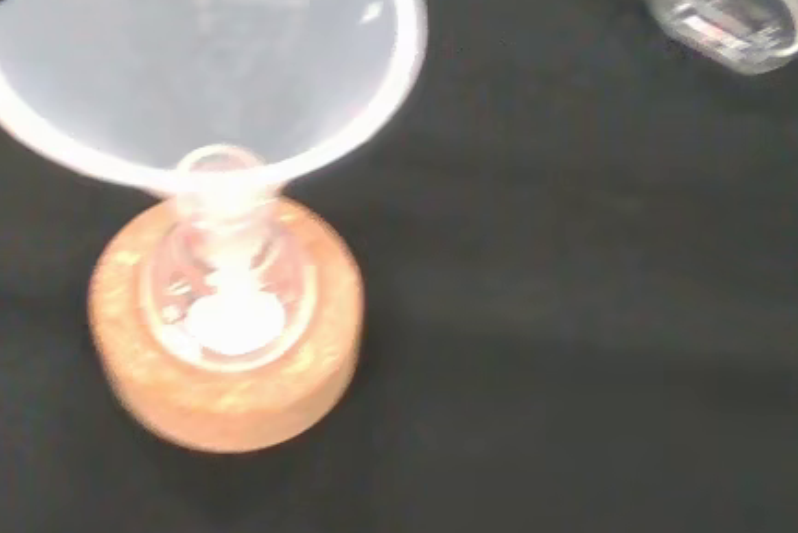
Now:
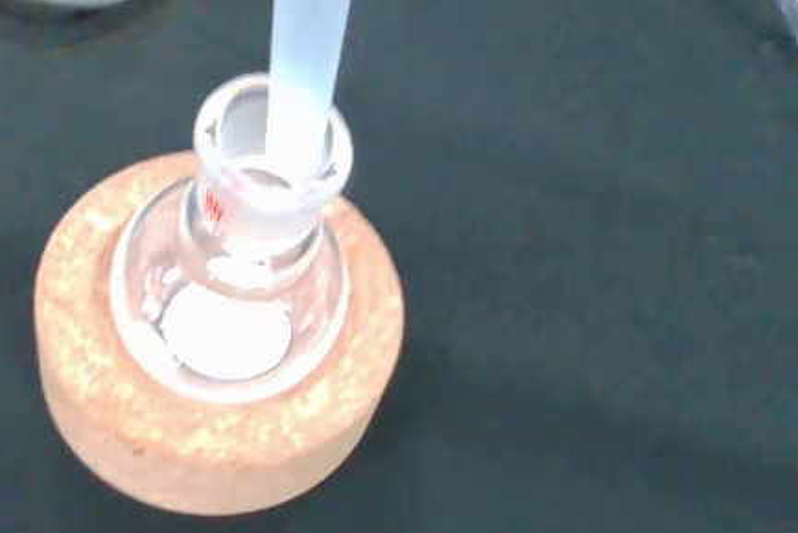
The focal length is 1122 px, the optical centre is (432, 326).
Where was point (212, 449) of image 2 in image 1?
[238, 404]
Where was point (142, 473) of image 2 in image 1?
[193, 429]
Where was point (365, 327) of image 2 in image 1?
[333, 300]
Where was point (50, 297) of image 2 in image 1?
[102, 320]
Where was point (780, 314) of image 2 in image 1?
[656, 232]
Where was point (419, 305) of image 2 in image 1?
[372, 278]
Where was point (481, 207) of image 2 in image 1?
[411, 191]
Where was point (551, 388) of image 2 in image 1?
[484, 320]
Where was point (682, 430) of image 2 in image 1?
[588, 335]
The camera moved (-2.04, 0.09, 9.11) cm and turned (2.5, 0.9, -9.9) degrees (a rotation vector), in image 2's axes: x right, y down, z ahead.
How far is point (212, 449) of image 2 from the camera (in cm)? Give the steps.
Same point in image 1: (238, 404)
Lens distortion: small
Without the rotation = (238, 404) rotated by (-2.5, -0.9, 9.9) degrees = (204, 417)
Disparity in y = 417 - 449 = -32 px
Pixels from centre = 417 - 326 = 91 px
Depth = (focal length × move down - pixels from centre × move ahead) / disparity = (1122 × 0.09 - 91 × 9.11) / (-32) = (100.98 - 829.01) / (-32) = -728.03 / (-32) = 22.8 cm
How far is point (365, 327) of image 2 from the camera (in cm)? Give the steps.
Same point in image 1: (333, 300)
Lens distortion: small
Without the rotation = (333, 300) rotated by (-2.5, -0.9, 9.9) degrees = (317, 331)
Disparity in x = 317 - 365 = -48 px
Pixels from centre = 317 - 432 = -115 px
Depth = (focal length × move right - pixels from centre × move ahead) / disparity = (1122 × (-2.04) - (-115) × 9.11) / (-48) = (-2288.88 - (-1047.65)) / (-48) = -1241.23 / (-48) = 25.9 cm
